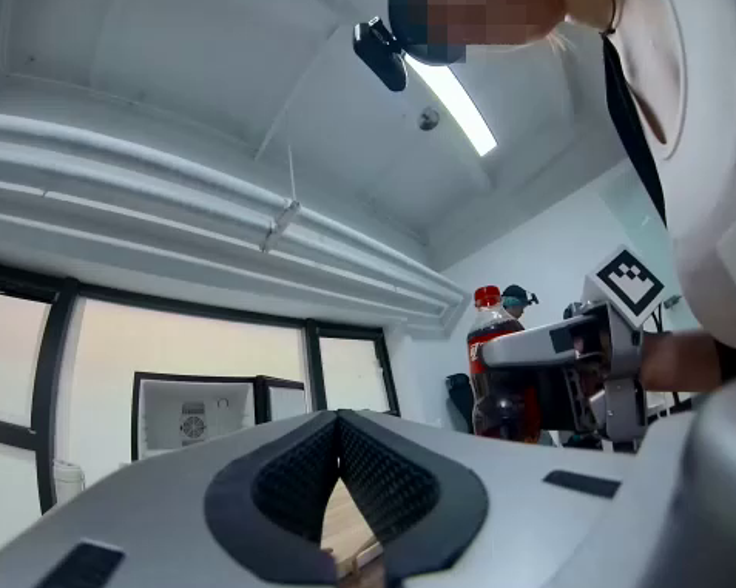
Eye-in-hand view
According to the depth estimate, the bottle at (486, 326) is twenty-three centimetres from the camera.
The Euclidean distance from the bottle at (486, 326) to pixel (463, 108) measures two hundred centimetres.
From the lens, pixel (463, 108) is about one hundred forty-seven centimetres away.
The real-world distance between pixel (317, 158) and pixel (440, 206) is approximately one hundred eighty-one centimetres.
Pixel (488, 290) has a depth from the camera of twenty-five centimetres.
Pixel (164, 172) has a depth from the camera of sixty-six centimetres.
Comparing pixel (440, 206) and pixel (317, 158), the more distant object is pixel (440, 206).
